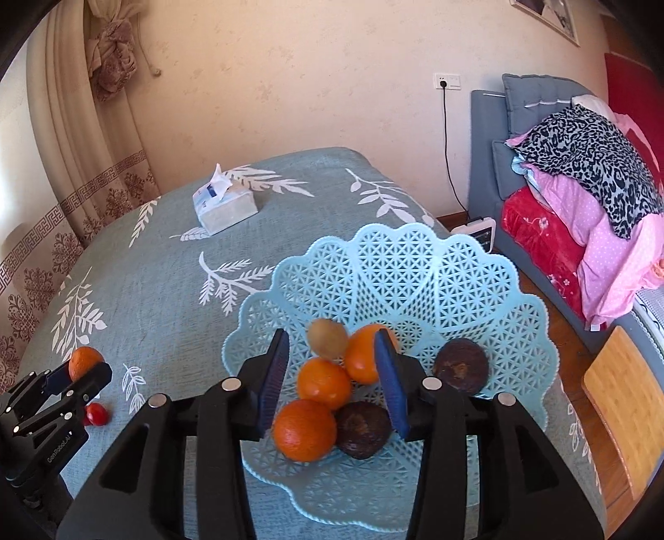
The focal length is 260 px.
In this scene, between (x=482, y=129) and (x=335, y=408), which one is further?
(x=482, y=129)

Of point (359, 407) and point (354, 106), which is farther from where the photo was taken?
point (354, 106)

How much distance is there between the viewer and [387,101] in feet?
3.269

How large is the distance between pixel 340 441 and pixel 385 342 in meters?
0.074

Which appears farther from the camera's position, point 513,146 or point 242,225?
point 513,146

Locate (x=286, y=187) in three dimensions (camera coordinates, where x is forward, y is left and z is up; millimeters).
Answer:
(453, 80, 159)

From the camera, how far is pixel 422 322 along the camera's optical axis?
199 mm

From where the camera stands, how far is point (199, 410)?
61 millimetres

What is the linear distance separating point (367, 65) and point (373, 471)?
1.308 m

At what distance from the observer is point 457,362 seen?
143 millimetres

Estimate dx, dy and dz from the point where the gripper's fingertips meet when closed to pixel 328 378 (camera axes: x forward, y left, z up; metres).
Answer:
(0.022, 0.001, -0.030)

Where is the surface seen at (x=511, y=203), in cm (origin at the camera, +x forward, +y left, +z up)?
(104.2, -94.1, 35.6)

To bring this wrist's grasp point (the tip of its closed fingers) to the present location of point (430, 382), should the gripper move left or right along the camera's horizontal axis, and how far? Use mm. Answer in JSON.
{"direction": "right", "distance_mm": 33}

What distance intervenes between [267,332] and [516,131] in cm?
153.7

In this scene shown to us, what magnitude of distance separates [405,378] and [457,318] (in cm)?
12.7

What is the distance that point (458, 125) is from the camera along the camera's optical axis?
1109 mm

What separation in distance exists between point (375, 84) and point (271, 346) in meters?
1.249

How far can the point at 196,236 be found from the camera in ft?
1.246

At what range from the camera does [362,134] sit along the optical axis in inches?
42.63

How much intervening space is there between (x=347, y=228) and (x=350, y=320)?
0.472ft

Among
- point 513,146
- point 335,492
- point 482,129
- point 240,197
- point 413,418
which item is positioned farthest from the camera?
point 482,129

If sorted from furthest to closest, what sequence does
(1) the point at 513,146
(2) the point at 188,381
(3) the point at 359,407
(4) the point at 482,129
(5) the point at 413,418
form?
(4) the point at 482,129, (1) the point at 513,146, (2) the point at 188,381, (3) the point at 359,407, (5) the point at 413,418

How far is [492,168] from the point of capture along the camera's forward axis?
3.633ft

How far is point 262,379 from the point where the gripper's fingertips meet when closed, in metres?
0.054

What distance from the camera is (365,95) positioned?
965 millimetres

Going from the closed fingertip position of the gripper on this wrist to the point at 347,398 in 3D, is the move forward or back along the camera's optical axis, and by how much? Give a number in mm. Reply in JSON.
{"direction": "forward", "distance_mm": 22}

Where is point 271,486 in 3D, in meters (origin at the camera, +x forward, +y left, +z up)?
(0.123, 0.039, -0.142)
